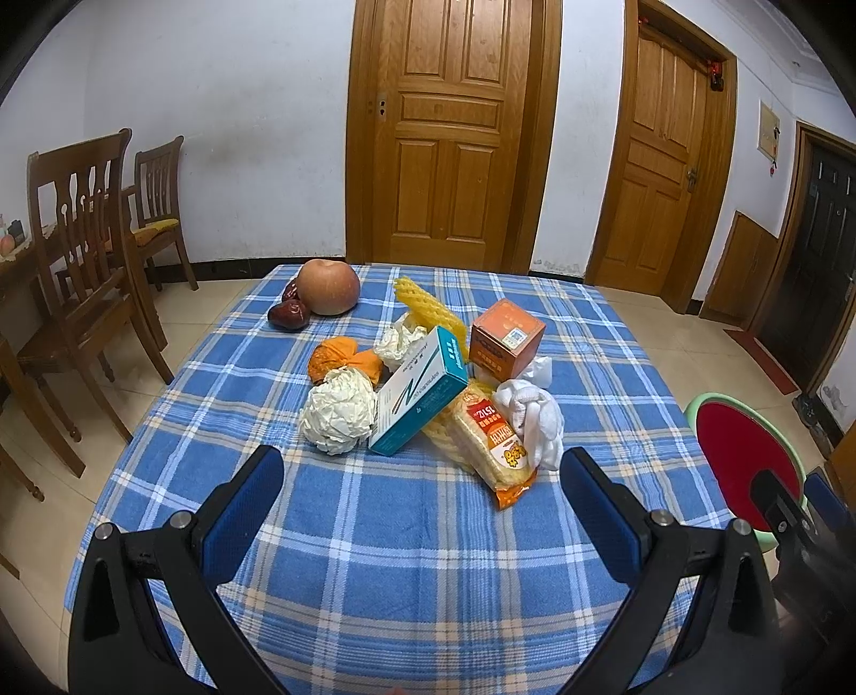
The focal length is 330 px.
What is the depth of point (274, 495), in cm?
9.5
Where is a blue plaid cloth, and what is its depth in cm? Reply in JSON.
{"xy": [381, 573], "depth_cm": 16.0}
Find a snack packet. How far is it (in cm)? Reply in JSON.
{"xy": [480, 430], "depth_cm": 21.0}
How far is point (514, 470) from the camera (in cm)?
19.6
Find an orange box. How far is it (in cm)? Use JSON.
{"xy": [506, 334], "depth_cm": 23.9}
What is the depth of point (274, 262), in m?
1.627
